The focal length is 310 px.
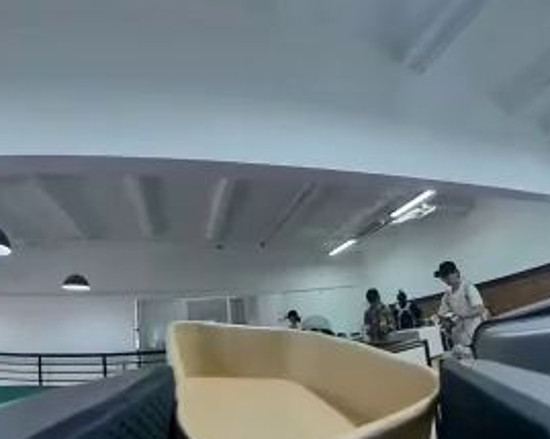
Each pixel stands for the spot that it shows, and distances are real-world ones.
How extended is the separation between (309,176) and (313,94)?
2.199 ft

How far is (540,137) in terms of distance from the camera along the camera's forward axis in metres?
3.226

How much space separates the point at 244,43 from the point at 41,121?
4.891ft

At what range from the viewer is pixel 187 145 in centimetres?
171.5

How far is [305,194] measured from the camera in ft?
16.624

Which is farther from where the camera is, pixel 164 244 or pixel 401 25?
pixel 164 244

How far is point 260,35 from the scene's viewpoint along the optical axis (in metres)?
2.251

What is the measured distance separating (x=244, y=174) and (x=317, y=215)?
420.9cm

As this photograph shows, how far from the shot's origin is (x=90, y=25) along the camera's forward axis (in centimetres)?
186.3

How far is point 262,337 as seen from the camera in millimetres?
156

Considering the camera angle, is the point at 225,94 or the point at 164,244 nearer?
the point at 225,94

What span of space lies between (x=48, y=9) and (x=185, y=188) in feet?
11.146

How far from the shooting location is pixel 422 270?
5.771m

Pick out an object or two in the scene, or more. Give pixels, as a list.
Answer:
- food container (299, 435)

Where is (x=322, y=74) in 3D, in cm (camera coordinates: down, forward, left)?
(-115.3, 228.2, -35.7)

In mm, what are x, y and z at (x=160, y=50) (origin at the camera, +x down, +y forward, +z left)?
(-1171, 1941, 809)

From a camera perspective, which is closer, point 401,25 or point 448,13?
point 448,13

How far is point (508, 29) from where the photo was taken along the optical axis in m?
2.267
